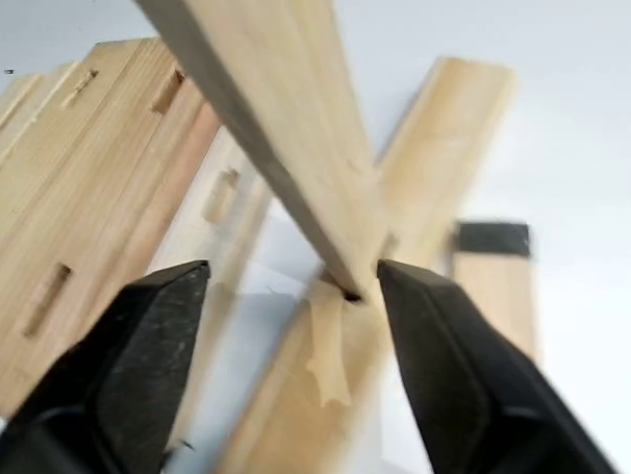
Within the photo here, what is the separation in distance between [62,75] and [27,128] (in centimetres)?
5.3

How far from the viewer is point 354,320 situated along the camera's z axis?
11.9cm

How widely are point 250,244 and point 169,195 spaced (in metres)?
0.05

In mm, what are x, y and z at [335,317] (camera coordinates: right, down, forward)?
(8, 31, 122)

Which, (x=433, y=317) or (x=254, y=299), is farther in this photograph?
(x=254, y=299)

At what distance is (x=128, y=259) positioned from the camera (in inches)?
5.99

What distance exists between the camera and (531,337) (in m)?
0.11

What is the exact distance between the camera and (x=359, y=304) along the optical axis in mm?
122

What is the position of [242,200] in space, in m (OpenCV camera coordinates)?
(-0.038, -0.019, 0.160)

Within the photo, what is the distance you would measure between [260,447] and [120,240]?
0.12 metres

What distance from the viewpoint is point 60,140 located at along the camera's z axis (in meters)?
0.21

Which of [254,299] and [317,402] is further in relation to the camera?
[254,299]

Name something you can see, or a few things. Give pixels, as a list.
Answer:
- tilted wooden bar (280, 117)

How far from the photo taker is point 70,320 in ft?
0.47

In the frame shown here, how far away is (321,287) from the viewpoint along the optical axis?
0.428 ft

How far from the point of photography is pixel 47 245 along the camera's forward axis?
0.549ft

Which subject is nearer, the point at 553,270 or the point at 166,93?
the point at 553,270

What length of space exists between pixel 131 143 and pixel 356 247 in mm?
160
